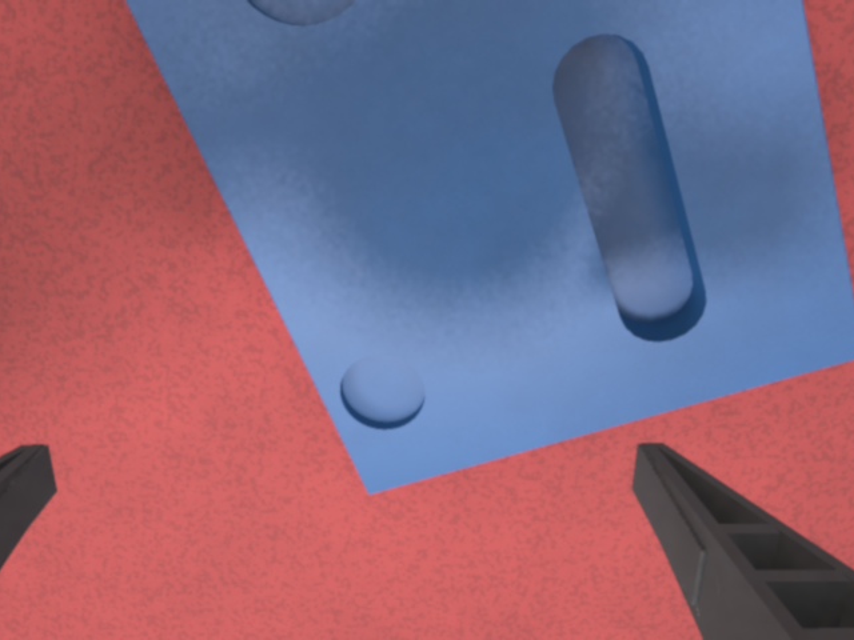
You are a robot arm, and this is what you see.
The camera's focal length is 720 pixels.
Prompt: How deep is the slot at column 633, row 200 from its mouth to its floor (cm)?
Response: Roughly 1.3 cm

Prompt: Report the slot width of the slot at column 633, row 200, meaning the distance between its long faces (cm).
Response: Roughly 2.2 cm

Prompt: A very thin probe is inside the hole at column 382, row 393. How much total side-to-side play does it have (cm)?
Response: Roughly 2.4 cm

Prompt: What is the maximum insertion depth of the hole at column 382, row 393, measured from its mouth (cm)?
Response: Roughly 0.4 cm

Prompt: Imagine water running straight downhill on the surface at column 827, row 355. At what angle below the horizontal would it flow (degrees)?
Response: Roughly 0 deg

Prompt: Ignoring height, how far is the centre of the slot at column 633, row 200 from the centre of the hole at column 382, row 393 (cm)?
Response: Roughly 8.4 cm

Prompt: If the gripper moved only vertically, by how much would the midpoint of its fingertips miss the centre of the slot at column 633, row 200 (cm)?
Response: Roughly 6.7 cm

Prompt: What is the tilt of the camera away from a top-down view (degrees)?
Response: Roughly 24 deg

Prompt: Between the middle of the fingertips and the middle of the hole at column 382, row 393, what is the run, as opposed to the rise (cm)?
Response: Roughly 2.6 cm

